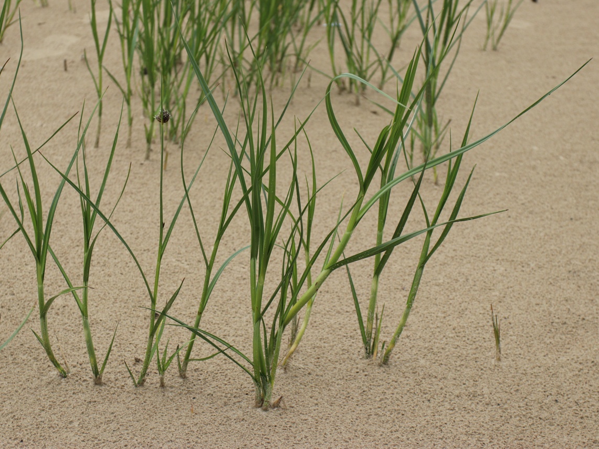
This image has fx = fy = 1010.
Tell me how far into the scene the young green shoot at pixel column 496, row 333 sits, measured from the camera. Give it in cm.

100 cm.

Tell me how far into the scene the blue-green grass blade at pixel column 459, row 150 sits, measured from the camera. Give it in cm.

83 cm.

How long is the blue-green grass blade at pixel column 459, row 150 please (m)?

0.23 m.

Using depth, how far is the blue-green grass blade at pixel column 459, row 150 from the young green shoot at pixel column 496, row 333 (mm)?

253 mm.

